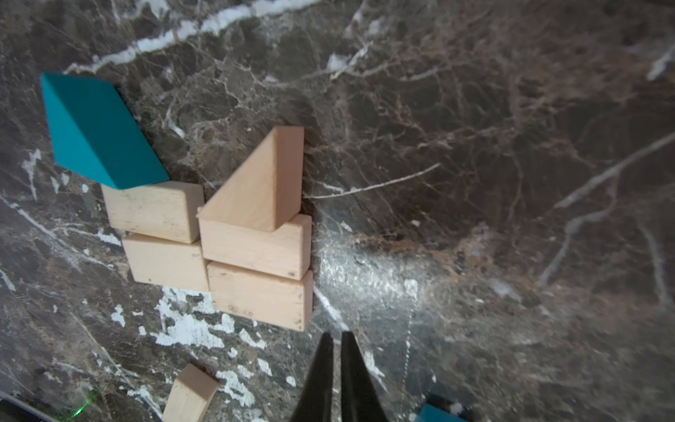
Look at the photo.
depth reading for the tan triangle @ column 263, row 183: 9.6 centimetres
the tan triangle @ column 263, row 183 lateral offset from jaws: left 3.0 centimetres
TCP vertical move in camera frame for the tan triangle @ column 263, row 183: up
